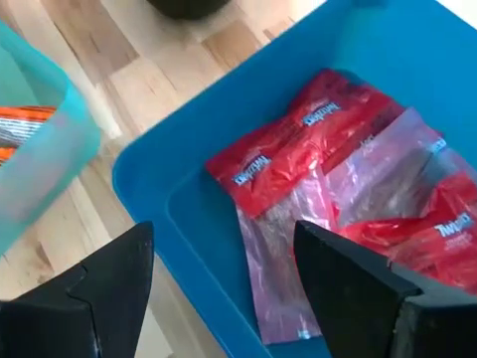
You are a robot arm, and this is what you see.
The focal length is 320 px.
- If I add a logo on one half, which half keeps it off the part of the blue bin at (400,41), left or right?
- left
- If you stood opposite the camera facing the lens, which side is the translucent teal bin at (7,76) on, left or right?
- right
